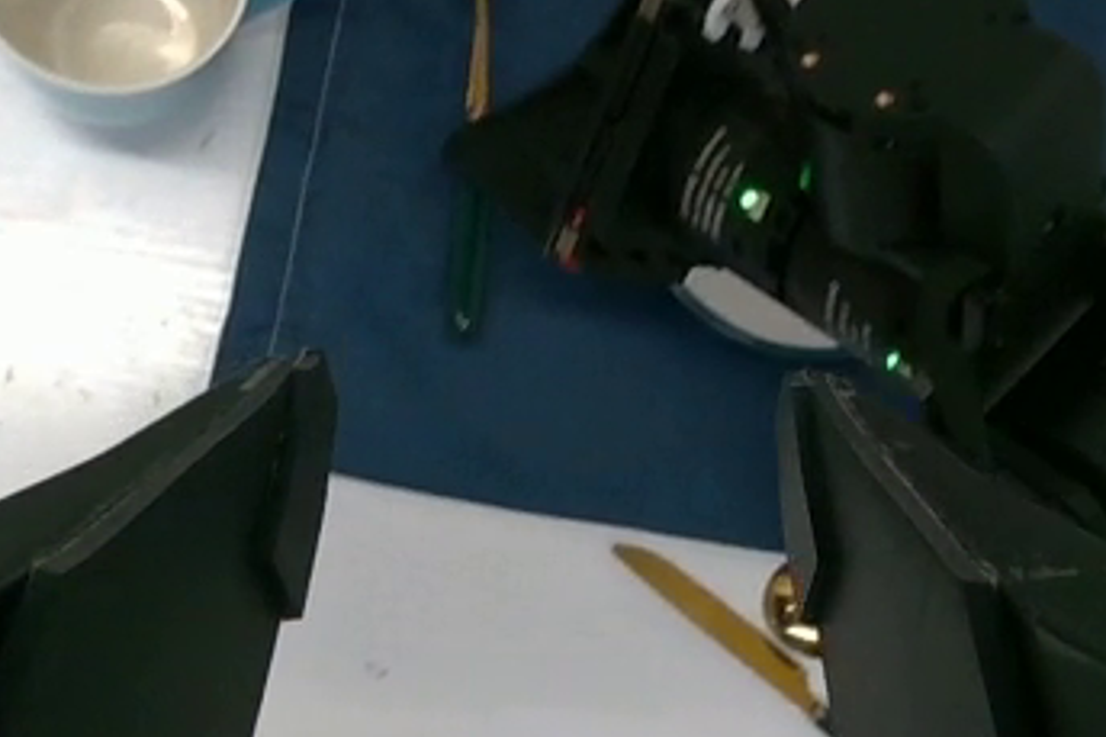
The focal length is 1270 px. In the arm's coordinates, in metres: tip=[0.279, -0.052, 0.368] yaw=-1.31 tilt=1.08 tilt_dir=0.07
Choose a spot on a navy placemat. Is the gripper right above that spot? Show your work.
Navy placemat: pixel (593, 403)
Spot straight below the gripper: (270, 434)
Gap right in the image ≈ 0.128 m
Gap up in the image ≈ 0.014 m
Image right, in the arm's axes = (cos(yaw), sin(yaw)) = (cos(-1.31), sin(-1.31)) = (0.258, -0.966)
Image up, in the arm's axes = (-sin(yaw), cos(yaw)) = (0.966, 0.258)
Move = gap right · image right + gap up · image up = 0.128 · (0.258, -0.966) + 0.014 · (0.966, 0.258) = (0.047, -0.120) m
Target = tip + move = (0.279, -0.052) + (0.047, -0.120) = (0.326, -0.172) m
Distance to move = √(0.047² + (-0.120)²) = 0.129 m
Lined up (within 0.02 m)? 0.129 ≥ 0.02, so no
